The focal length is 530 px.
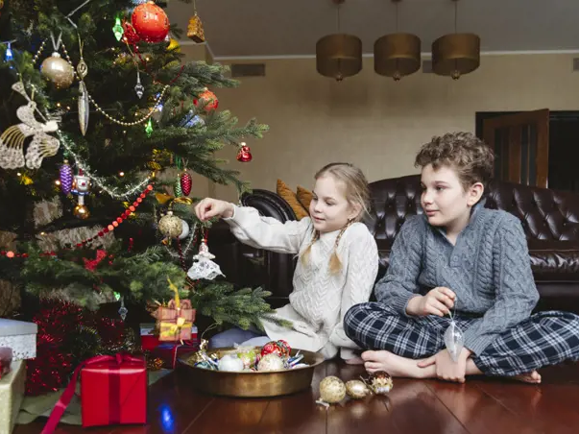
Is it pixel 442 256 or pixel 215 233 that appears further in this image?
pixel 215 233

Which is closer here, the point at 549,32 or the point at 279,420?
the point at 279,420

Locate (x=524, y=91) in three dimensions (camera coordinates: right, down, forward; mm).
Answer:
(2694, -1435, 6046)

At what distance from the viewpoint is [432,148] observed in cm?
170

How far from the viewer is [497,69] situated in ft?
19.8

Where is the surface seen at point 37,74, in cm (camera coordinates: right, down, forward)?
(-55, -31, 118)

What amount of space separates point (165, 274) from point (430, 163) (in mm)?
925

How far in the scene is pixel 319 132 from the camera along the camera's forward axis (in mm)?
6176

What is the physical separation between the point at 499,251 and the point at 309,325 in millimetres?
689

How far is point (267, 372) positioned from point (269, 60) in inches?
209

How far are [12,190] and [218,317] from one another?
685 millimetres

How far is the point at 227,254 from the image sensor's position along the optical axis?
8.96 ft

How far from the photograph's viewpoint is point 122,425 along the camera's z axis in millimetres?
1204

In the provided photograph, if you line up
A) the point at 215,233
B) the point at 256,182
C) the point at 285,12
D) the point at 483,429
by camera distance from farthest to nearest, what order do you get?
the point at 256,182 → the point at 285,12 → the point at 215,233 → the point at 483,429

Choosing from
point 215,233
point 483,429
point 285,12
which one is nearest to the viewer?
point 483,429

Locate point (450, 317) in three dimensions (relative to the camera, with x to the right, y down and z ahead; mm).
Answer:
(519, 323, 1703)

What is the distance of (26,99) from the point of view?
1.21m

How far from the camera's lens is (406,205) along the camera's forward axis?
11.2 ft

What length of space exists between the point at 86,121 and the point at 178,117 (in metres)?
0.29

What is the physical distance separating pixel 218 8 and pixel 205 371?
4072mm

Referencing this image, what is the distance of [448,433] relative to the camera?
3.82 ft

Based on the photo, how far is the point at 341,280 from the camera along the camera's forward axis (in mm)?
1859
